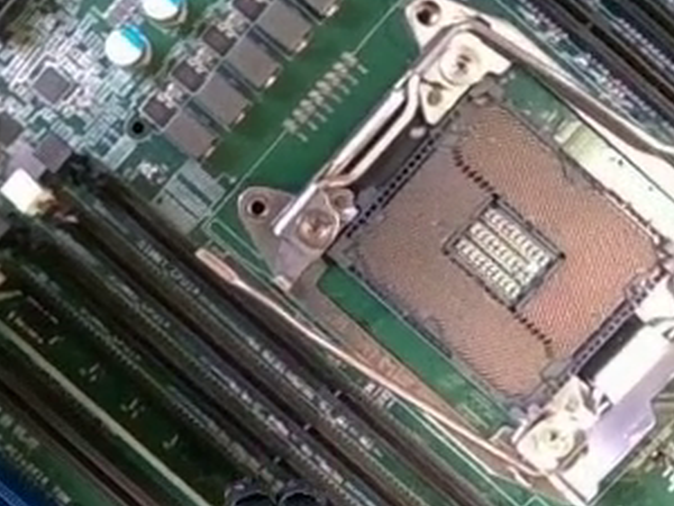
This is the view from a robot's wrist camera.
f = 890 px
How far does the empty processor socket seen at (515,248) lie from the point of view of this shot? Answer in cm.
roughly 20.5cm
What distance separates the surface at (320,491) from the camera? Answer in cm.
roughly 20.1cm
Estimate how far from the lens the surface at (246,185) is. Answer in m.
roughly 0.201m
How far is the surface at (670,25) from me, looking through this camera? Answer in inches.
roughly 7.9in
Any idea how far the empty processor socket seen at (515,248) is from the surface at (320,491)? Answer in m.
roughly 0.070m
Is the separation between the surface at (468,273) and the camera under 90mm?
no
